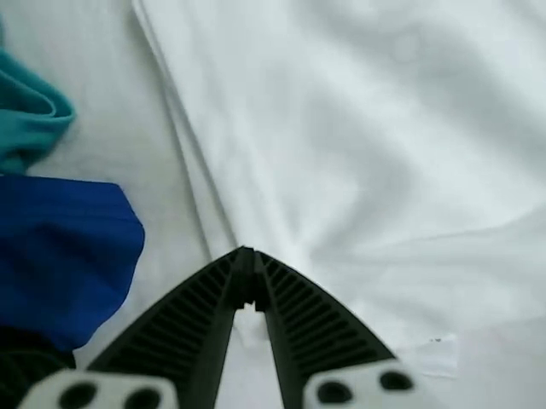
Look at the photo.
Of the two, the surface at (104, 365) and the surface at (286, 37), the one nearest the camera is the surface at (104, 365).
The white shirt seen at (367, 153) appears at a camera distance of five inches.
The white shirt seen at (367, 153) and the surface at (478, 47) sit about two inches from each other.
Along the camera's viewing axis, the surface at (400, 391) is three inches out.
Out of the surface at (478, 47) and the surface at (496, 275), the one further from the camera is the surface at (496, 275).
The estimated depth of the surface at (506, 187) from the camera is six inches.
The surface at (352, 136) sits five inches from the camera.
